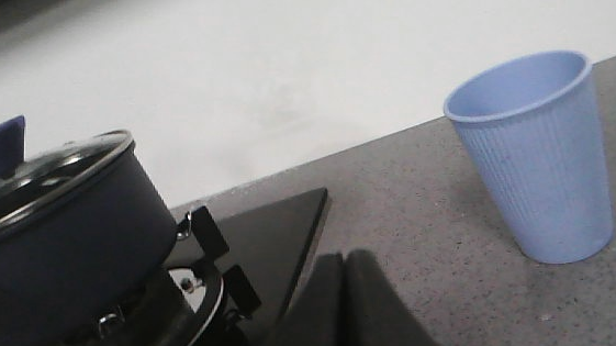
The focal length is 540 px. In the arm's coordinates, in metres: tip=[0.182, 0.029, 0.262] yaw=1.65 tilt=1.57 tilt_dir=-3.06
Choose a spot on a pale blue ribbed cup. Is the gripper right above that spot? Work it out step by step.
Pale blue ribbed cup: pixel (538, 157)
Where the gripper would land: below the picture
Error right in the picture ≈ 0.077 m
Error up in the picture ≈ 0.164 m
Picture right, in the arm's axes = (cos(yaw), sin(yaw)) = (cos(1.65), sin(1.65)) = (-0.079, 0.997)
Picture up, in the arm's axes = (-sin(yaw), cos(yaw)) = (-0.997, -0.079)
Move = error right × picture right + error up × picture up = 0.077 × (-0.079, 0.997) + 0.164 × (-0.997, -0.079) = (-0.170, 0.064) m
Goal = tip + move = (0.182, 0.029) + (-0.170, 0.064) = (0.012, 0.093) m
Length of the move = √((-0.170)² + 0.064²) = 0.182 m
Lined up (within 0.02 m)? 0.182 ≥ 0.02, so no
